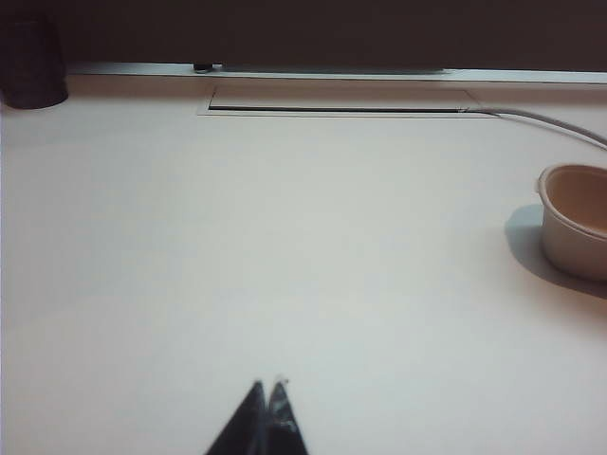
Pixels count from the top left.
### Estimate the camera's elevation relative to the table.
21.2 centimeters

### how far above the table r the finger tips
12.5 centimeters

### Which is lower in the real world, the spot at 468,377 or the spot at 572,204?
the spot at 468,377

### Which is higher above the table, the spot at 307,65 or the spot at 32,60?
the spot at 32,60

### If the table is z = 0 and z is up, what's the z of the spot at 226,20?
8.5 centimeters

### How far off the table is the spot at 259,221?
0.0 centimeters

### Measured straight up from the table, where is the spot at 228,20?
8.5 centimeters

